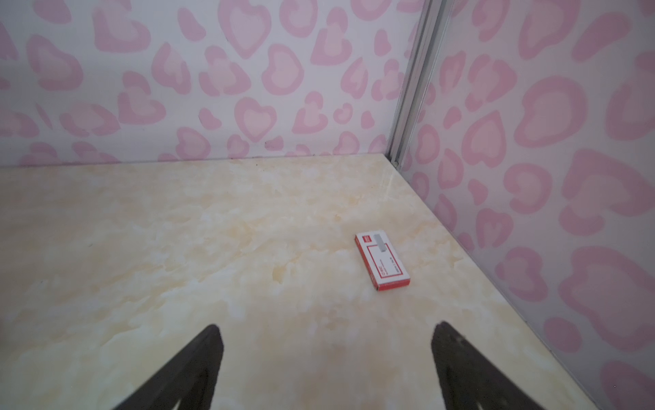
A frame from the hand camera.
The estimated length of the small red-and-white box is 3 in.
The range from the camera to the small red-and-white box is 10 in.
